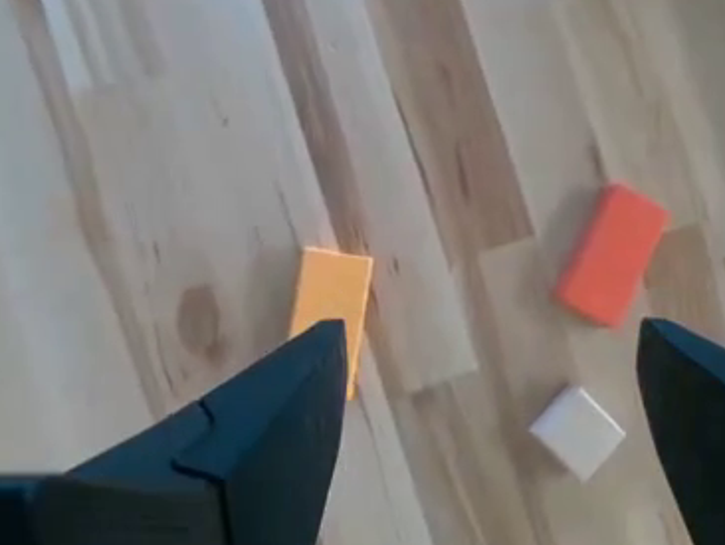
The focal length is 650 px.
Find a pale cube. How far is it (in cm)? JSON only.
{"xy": [577, 433], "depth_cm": 28.7}
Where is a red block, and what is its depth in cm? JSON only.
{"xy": [609, 254], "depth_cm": 29.0}
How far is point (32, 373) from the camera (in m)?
0.258
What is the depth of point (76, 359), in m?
0.262
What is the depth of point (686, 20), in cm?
32.4
